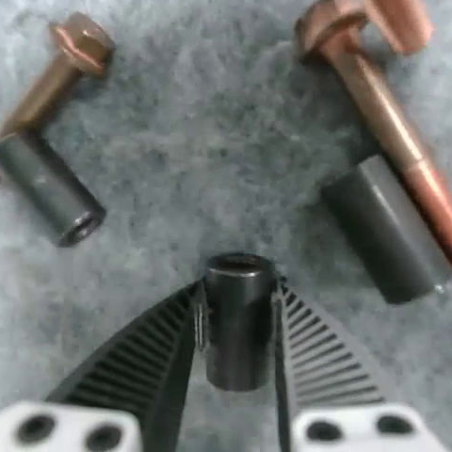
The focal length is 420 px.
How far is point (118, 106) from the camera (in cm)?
13.6
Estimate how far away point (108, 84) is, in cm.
13.6
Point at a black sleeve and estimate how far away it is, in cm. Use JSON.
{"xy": [237, 343], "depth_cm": 11.7}
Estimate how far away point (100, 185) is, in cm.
13.9
